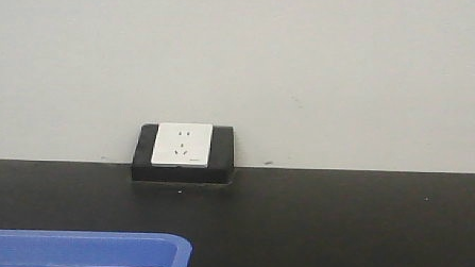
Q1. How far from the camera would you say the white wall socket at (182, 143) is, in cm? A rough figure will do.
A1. 80 centimetres

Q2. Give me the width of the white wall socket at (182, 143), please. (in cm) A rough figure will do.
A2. 8 centimetres

